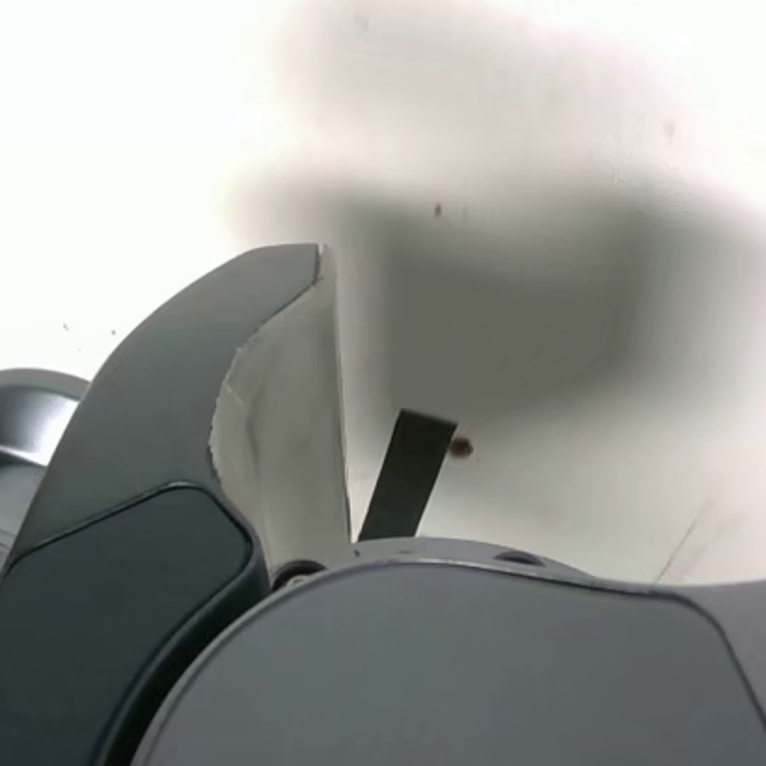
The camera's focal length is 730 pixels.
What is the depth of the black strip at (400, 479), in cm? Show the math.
Physical span ~ 2.0 cm
Endpoints: (381, 473), (432, 489)
Apparent span = sqrt((432 - 381)**2 + (489 - 473)**2) = 53 px
Depth = focal length * physical span / apparent span = 730 * 2.0 / 53 = 27.5 cm
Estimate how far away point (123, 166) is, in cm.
21.6
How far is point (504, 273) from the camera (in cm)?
21.7
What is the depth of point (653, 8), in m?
0.18
